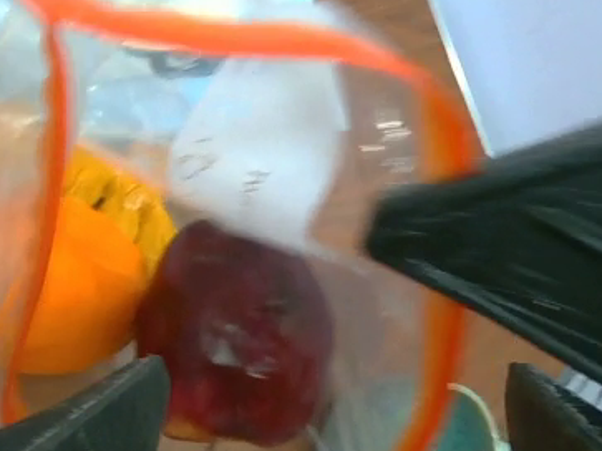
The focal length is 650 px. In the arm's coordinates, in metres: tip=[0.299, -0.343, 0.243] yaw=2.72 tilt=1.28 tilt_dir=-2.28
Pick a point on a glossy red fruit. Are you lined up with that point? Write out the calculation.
Glossy red fruit: pixel (234, 314)
Going straight down, the gripper lands at: (12, 430)
Offset right in the image ≈ 0.025 m
Offset up in the image ≈ 0.034 m
Image right, in the arm's axes = (cos(yaw), sin(yaw)) = (cos(2.72), sin(2.72)) = (-0.912, 0.409)
Image up, in the arm's axes = (-sin(yaw), cos(yaw)) = (-0.409, -0.912)
Move = offset right * image right + offset up * image up = 0.025 * (-0.912, 0.409) + 0.034 * (-0.409, -0.912) = (-0.037, -0.021) m
Target = tip + move = (0.299, -0.343) + (-0.037, -0.021) = (0.262, -0.364) m
Distance to move = sqrt((-0.037)^2 + (-0.021)^2) = 0.043 m
Lined up (within 0.02 m)? 0.043 >= 0.02, so no
